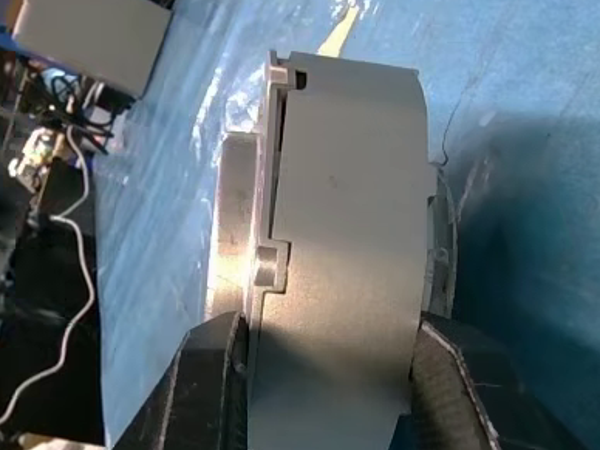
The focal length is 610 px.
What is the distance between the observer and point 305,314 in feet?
0.29

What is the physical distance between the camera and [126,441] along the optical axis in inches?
2.71

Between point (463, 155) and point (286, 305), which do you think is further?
point (463, 155)

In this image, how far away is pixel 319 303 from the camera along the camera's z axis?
89 millimetres

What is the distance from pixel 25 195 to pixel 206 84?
0.26 m

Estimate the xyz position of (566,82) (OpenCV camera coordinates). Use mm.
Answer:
(51, -27, 124)

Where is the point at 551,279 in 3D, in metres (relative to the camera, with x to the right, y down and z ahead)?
(0.045, 0.010, 0.111)

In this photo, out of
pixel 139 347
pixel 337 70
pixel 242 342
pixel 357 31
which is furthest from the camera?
pixel 139 347

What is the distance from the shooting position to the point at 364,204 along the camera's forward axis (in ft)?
0.30

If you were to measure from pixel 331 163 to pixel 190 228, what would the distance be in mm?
280

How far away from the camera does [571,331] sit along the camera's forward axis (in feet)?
0.34

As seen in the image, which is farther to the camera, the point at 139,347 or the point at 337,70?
the point at 139,347

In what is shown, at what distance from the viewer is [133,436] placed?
0.07m

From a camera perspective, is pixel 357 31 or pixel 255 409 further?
pixel 357 31

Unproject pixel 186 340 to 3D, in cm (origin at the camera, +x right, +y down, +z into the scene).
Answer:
(-1.6, 1.6, 8.4)

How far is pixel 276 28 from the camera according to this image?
0.32 m

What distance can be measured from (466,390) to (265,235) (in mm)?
35

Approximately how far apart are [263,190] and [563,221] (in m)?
0.06

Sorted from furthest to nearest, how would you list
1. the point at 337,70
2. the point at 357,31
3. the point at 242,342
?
the point at 357,31, the point at 337,70, the point at 242,342

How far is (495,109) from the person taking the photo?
0.14 metres

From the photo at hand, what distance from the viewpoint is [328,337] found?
0.292 ft

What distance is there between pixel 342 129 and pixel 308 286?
1.06 inches

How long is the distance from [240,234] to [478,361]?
48 mm
